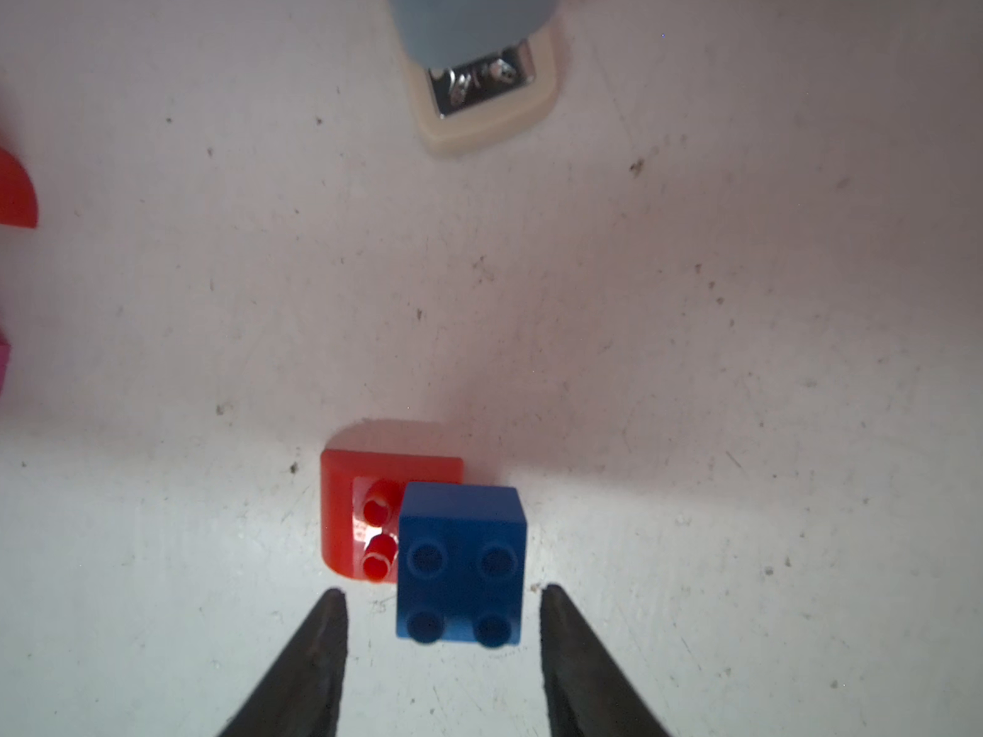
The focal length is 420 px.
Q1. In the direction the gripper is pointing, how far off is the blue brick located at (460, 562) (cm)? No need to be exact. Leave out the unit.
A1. 1

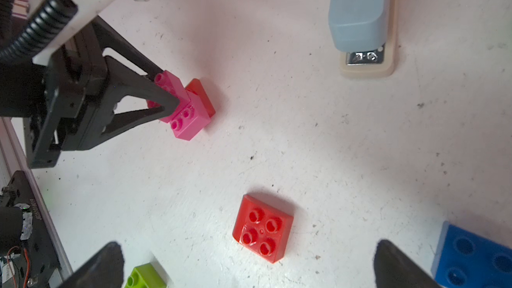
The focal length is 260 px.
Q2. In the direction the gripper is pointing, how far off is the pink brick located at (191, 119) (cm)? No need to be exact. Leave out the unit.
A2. 16

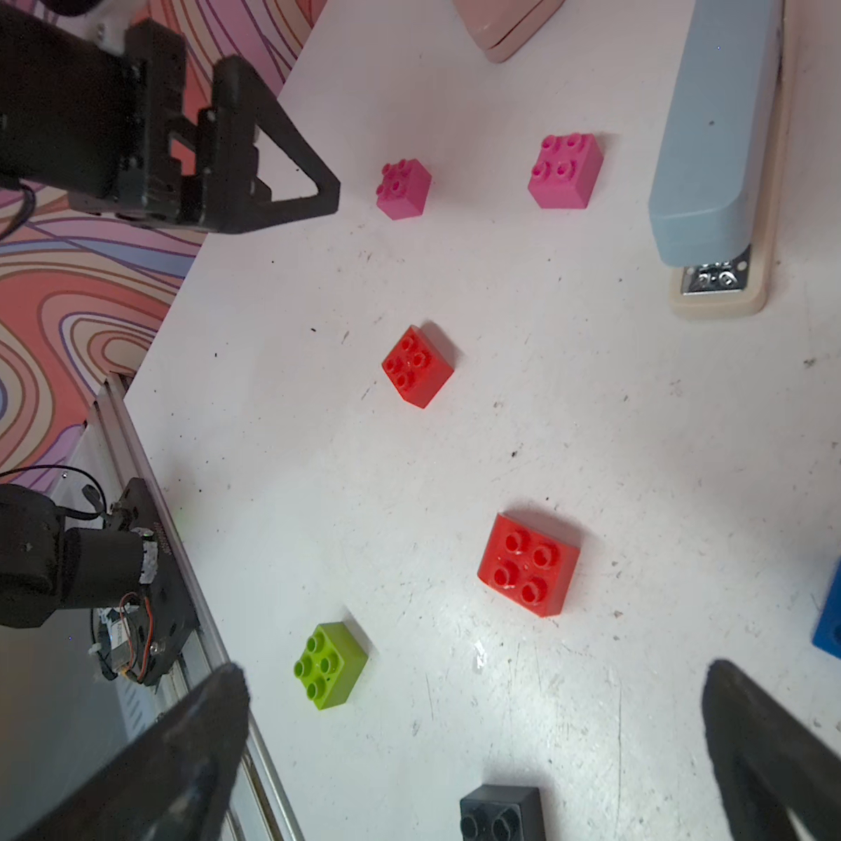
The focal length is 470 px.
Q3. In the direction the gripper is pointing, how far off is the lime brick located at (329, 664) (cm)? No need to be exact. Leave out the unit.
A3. 12

